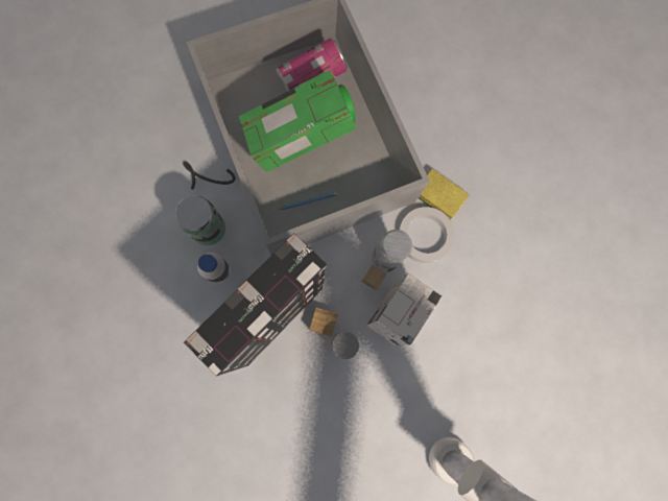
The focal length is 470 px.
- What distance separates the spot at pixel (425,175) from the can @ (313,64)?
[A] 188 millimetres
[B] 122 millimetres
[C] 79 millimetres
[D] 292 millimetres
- D
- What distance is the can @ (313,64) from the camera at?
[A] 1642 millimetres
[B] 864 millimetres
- B
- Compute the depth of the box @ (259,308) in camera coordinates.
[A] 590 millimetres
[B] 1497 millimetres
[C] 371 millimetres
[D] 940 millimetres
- A
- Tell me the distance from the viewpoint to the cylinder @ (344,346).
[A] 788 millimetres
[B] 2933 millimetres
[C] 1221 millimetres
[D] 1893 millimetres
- A
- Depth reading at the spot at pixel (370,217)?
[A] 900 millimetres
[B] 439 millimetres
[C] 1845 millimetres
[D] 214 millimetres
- A
